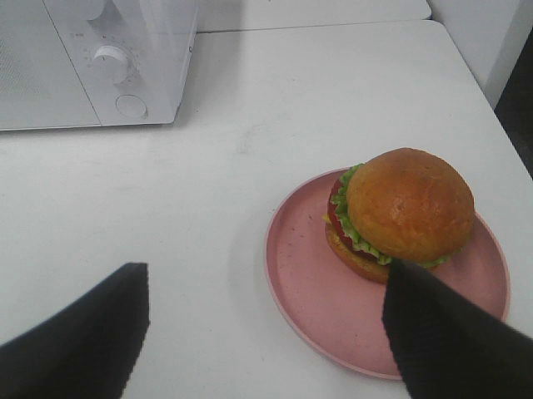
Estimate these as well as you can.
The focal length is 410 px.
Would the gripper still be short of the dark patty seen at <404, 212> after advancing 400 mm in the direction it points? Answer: no
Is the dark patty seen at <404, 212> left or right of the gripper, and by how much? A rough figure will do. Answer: It comes to 11 cm to the right.
